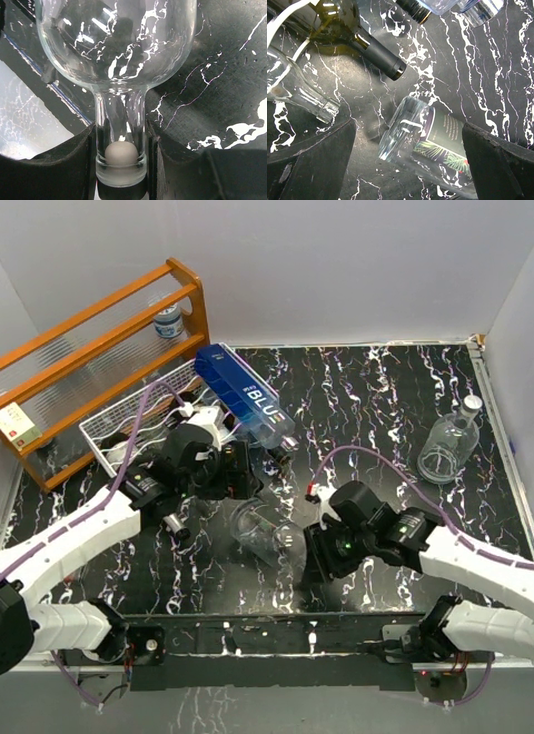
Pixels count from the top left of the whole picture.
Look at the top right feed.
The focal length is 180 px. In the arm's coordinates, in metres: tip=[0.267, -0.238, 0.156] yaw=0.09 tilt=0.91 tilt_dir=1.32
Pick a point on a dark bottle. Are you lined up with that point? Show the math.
Dark bottle: at (374, 52)
Going straight down, the gripper lands at: (372, 109)
Error right in the image ≈ -0.007 m
Error up in the image ≈ 0.076 m
Image right, in the arm's axes = (cos(yaw), sin(yaw)) = (cos(0.09), sin(0.09)) = (0.996, 0.090)
Image up, in the arm's axes = (-sin(yaw), cos(yaw)) = (-0.090, 0.996)
Move = error right × image right + error up × image up = -0.007 × (0.996, 0.090) + 0.076 × (-0.090, 0.996) = (-0.014, 0.075) m
New position = tip + move = (0.267, -0.238) + (-0.014, 0.075) = (0.253, -0.163) m
Length of the move = √((-0.014)² + 0.075²) = 0.076 m
Lined up (within 0.02 m)? 0.076 ≥ 0.02, so no
